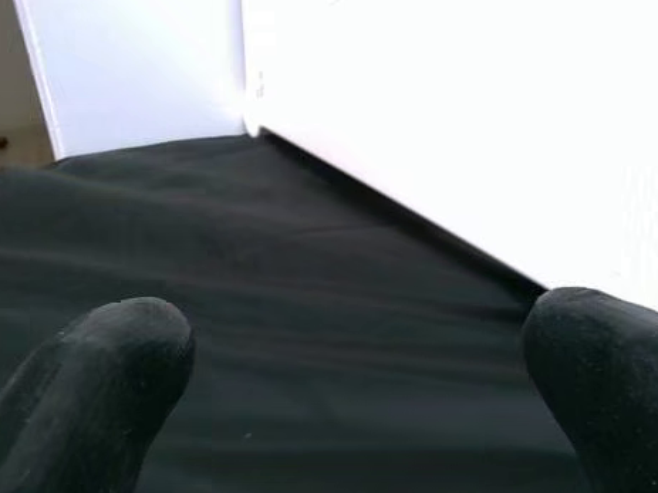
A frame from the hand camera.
The point at (539, 36) and the point at (56, 255): which is further from the camera?
=> The point at (56, 255)
please estimate depth for the point at (272, 22)
=> 0.529m
Which has the larger depth value, the point at (613, 7) or the point at (138, 66)?
=> The point at (138, 66)
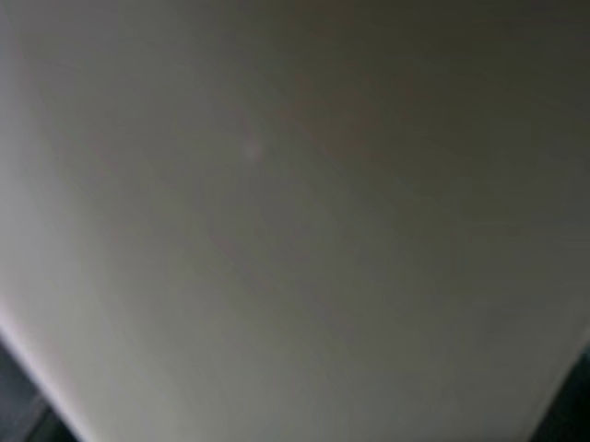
please estimate depth for the point at (396, 330)
=> 0.079m
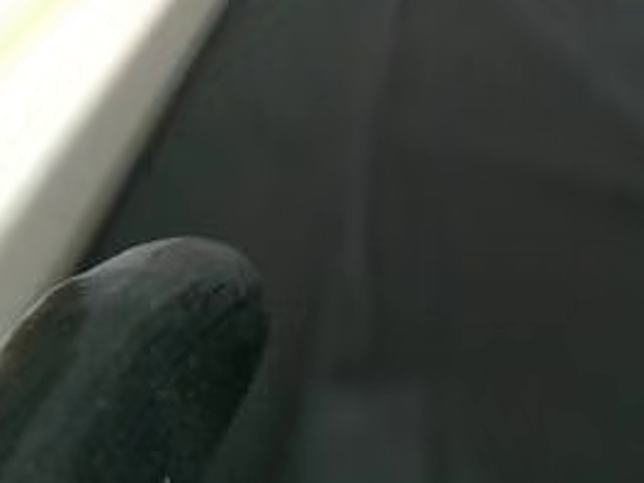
please estimate depth for the point at (88, 66)
=> 0.257m
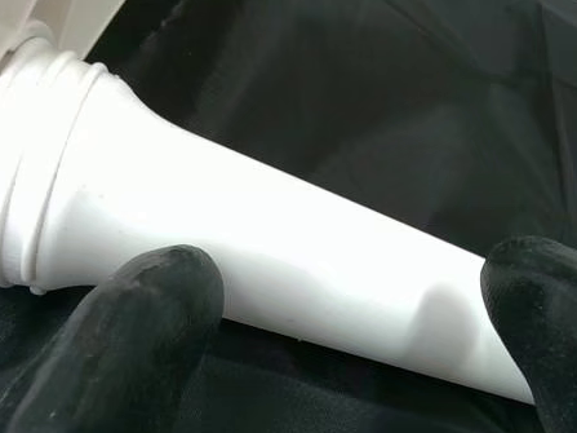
please estimate depth for the point at (488, 0)
=> 0.361m
